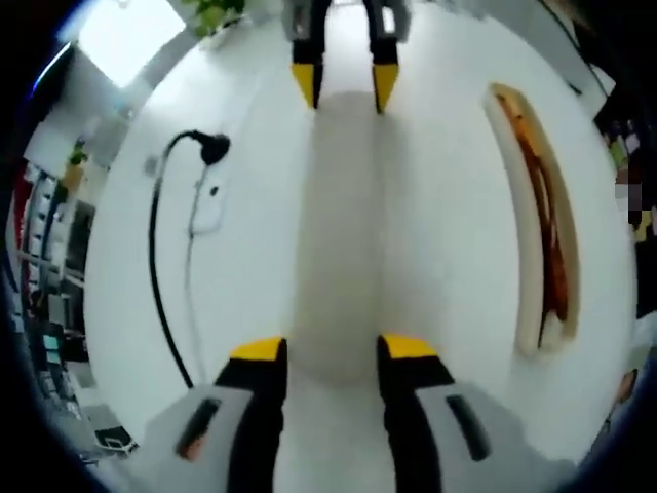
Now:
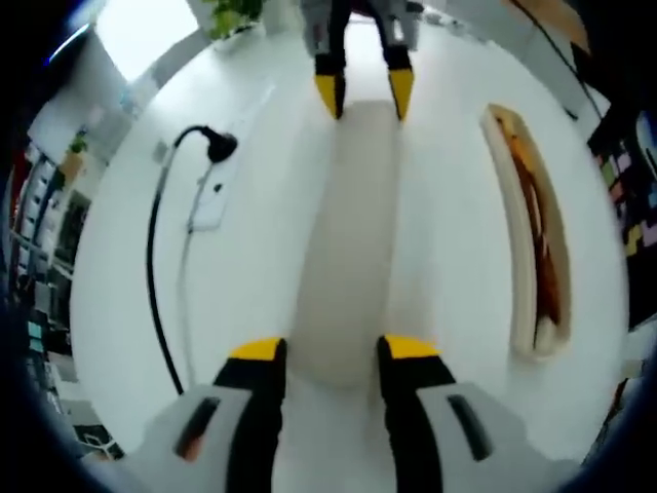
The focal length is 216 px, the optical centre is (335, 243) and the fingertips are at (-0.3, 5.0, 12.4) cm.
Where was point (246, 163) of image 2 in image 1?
[240, 163]
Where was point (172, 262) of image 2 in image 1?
[177, 267]
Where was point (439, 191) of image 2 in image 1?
[442, 179]
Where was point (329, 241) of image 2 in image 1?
[318, 241]
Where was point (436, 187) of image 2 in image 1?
[439, 175]
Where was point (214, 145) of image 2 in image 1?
[206, 147]
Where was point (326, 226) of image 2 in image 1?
[314, 225]
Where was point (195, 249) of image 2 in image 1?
[196, 252]
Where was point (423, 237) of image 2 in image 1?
[424, 230]
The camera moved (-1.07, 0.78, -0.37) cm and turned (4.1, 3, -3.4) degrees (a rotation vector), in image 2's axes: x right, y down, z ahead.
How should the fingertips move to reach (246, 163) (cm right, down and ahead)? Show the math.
In image 1: (240, 163)
Lens distortion: too large to triangulate
Depth ≈ 18.5 cm
Right of the camera ≈ -8.5 cm
Down from the camera ≈ -7.7 cm
From the fingertips = (right, down, depth) − fingertips = (-8.5, -7.7, 18.5) − (-0.3, 5.0, 12.4) = (-8.2, -12.7, 6.1) cm
Between the fingers? no
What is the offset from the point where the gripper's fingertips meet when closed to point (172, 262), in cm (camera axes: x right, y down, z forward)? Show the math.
In image 1: (177, 267)
Lens distortion: too large to triangulate
Depth ≈ 16.4 cm
Right of the camera ≈ -15.6 cm
Down from the camera ≈ 1.8 cm
From the fingertips = (right, down, depth) − fingertips = (-15.6, 1.8, 16.4) − (-0.3, 5.0, 12.4) = (-15.3, -3.2, 4.0) cm
Between the fingers? no
